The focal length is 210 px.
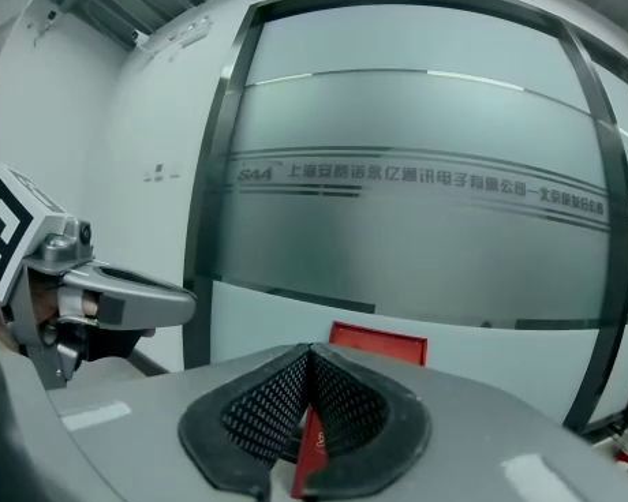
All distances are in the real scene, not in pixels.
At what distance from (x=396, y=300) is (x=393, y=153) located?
56.9 centimetres

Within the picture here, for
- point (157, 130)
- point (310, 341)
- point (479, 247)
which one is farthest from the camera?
point (157, 130)

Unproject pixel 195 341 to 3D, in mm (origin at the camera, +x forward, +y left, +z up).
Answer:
(887, 577, -451)

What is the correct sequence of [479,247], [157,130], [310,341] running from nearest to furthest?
1. [479,247]
2. [310,341]
3. [157,130]

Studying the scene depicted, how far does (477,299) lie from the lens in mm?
647

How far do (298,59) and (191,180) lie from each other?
2.805 ft

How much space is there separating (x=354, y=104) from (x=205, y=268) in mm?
1008

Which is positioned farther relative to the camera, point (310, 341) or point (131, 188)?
point (131, 188)

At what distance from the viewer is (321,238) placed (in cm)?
80.9

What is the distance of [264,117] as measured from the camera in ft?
2.902

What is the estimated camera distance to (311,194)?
820 millimetres

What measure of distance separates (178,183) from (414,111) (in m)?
1.184

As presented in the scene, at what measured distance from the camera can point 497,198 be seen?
622 millimetres

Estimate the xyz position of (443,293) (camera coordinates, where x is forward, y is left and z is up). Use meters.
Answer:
(0.685, -0.475, -0.162)

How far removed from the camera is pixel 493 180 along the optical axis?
62.5 centimetres

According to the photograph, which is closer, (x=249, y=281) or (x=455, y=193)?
(x=455, y=193)

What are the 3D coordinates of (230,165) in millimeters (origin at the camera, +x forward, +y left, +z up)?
(932, 418, 423)

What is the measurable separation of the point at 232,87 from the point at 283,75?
10.79 inches

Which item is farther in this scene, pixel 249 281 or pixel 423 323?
pixel 249 281

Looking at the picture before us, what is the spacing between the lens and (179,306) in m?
0.137

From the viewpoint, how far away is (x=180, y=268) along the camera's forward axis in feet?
3.044

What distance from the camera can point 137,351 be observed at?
3.437 ft

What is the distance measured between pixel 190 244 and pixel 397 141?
3.291 ft
